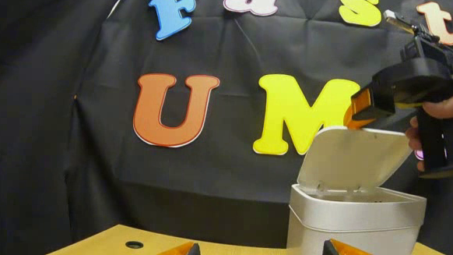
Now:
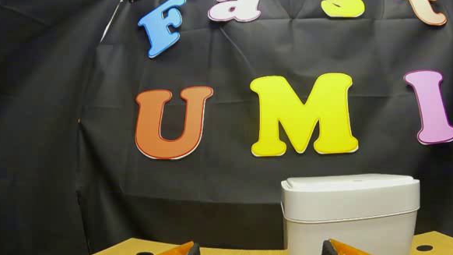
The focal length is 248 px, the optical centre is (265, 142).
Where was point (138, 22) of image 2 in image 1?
[149, 2]
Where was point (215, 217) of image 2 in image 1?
[209, 210]
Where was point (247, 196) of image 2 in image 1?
[243, 192]
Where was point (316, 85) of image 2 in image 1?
[324, 89]
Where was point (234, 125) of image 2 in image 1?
[237, 119]
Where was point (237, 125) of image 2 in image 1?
[240, 119]
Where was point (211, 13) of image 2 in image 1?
[226, 3]
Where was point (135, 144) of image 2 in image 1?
[132, 128]
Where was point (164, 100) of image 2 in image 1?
[167, 86]
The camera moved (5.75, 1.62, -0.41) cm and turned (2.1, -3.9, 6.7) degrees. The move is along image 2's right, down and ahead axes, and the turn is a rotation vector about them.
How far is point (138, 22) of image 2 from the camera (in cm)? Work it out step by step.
In image 1: (149, 2)
Lens distortion: too large to triangulate
Estimated depth ≈ 89.8 cm
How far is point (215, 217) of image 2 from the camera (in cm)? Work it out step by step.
In image 1: (209, 210)
Lens distortion: too large to triangulate
Estimated depth ≈ 69.8 cm
